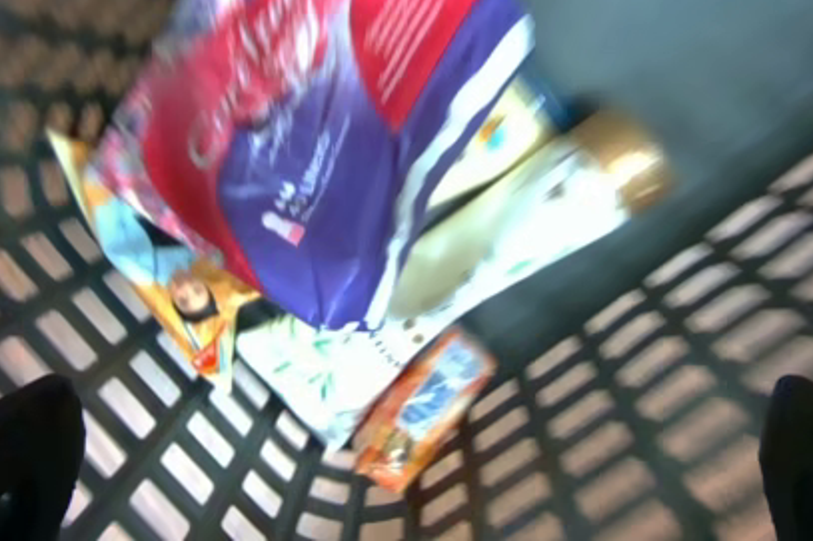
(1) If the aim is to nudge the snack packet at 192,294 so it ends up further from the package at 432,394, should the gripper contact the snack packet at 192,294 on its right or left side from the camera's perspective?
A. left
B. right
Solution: B
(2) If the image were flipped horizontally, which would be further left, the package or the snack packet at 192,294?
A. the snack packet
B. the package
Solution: B
